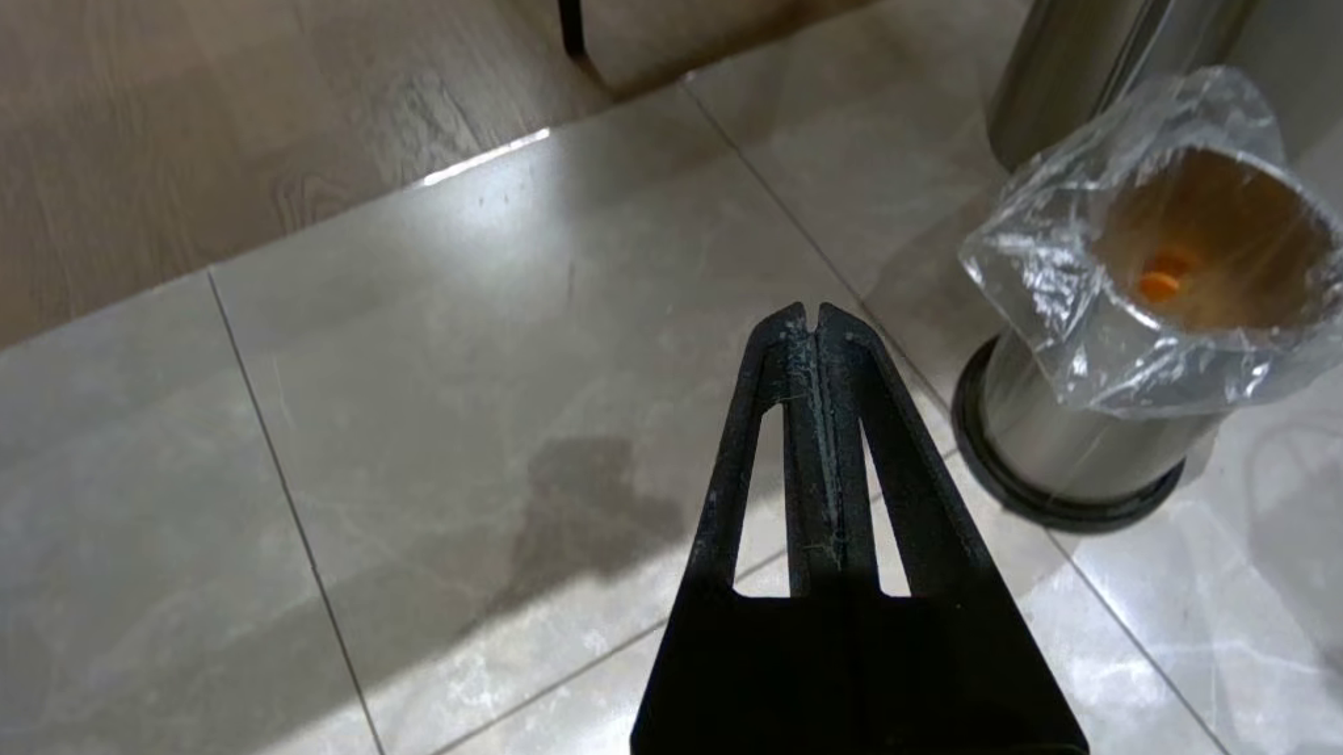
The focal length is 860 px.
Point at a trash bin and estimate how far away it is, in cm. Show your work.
Position in the image: (1161, 258)
Edge pixels: (961, 441), (1292, 176)
Size in the image = √((1292 − 961)² + (441 − 176)²) = 424 px
True size ≈ 36.0 cm
Distance = focal length × true size ÷ size in the image = 860 × 36.0 ÷ 424 = 73.0 cm
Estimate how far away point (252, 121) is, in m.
1.089
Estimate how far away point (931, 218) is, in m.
1.018
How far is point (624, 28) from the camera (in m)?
1.194
